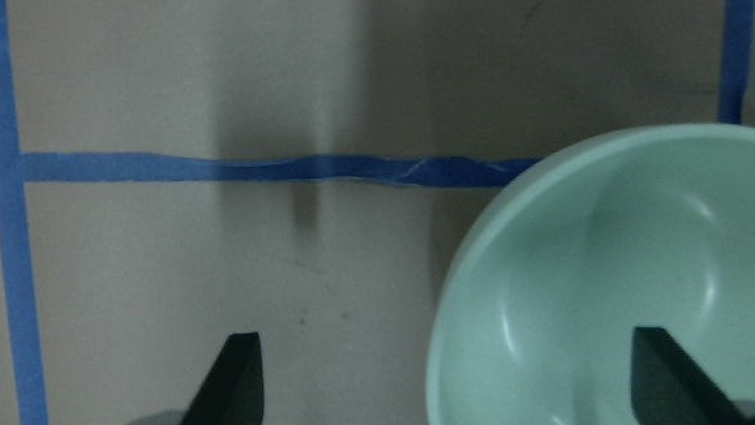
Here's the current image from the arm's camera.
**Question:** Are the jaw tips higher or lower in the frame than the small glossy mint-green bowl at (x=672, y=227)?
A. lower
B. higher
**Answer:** A

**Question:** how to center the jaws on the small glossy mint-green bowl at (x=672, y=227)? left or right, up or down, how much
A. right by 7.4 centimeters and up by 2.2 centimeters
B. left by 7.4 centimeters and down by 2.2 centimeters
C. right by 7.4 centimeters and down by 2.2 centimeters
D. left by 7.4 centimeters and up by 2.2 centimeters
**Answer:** A

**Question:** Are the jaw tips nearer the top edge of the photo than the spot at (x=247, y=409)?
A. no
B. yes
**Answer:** B

